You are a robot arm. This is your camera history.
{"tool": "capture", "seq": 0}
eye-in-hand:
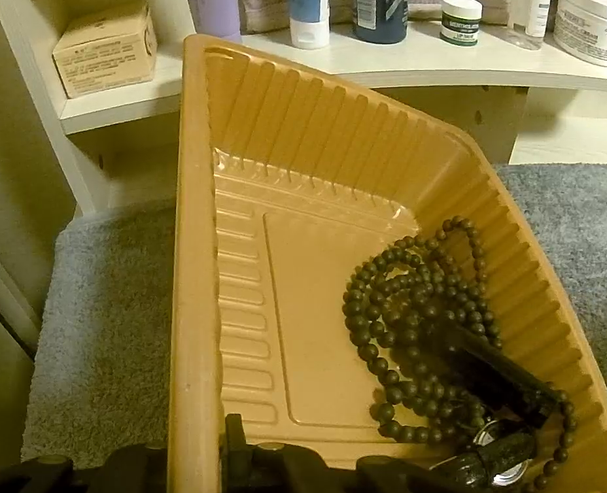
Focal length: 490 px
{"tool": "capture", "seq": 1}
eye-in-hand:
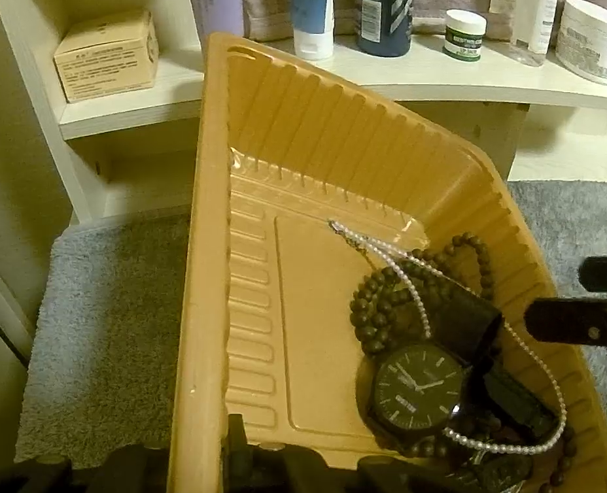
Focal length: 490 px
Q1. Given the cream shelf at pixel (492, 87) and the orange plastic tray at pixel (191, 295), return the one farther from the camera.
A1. The cream shelf

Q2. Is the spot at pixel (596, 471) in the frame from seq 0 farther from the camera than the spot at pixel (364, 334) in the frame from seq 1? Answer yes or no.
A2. No

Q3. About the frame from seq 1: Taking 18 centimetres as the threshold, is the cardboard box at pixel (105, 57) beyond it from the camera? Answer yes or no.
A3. Yes

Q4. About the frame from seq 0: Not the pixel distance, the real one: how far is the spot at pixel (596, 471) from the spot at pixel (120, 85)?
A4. 34.8 centimetres

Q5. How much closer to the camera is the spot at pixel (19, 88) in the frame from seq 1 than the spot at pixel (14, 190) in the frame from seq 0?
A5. 7.1 centimetres

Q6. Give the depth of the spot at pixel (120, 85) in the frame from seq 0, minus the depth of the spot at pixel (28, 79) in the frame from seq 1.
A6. 4.9 centimetres

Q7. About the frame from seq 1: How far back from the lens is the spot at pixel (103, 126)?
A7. 28.5 centimetres

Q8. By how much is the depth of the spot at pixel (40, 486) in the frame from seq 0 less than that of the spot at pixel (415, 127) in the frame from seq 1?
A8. 24.8 centimetres

